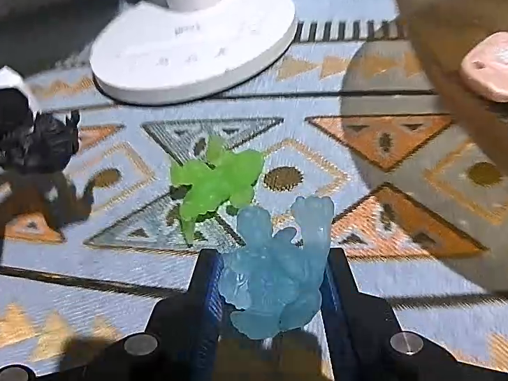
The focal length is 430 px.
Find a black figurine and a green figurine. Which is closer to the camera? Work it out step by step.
Black figurine: pixel (44, 142), depth ≈ 15.8 cm
Green figurine: pixel (216, 182), depth ≈ 19.4 cm
Depths: 15.8 < 19.4
Answer: black figurine
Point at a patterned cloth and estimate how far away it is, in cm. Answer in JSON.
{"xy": [401, 138], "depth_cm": 21.3}
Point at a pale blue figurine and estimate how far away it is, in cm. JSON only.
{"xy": [274, 278], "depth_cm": 11.5}
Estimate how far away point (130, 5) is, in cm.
38.9
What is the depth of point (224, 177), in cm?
19.5
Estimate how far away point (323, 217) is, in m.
0.14
